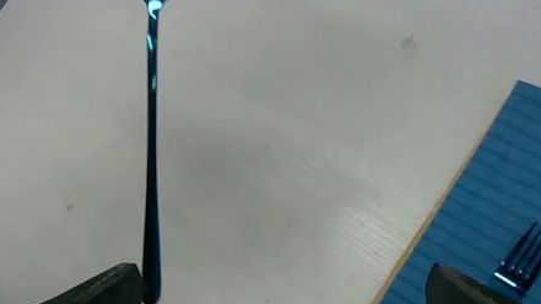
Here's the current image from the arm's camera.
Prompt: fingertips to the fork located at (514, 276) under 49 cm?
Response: yes

